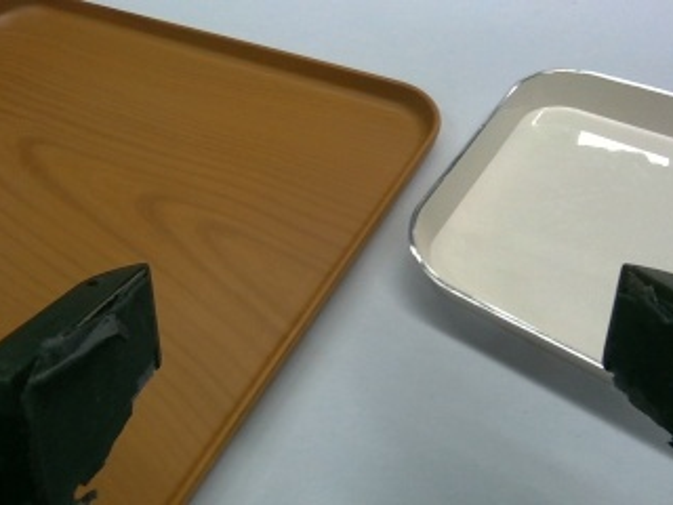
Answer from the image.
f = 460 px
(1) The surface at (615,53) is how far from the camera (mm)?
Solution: 261
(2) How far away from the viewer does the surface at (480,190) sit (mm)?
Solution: 208
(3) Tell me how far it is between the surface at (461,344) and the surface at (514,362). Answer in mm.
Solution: 19
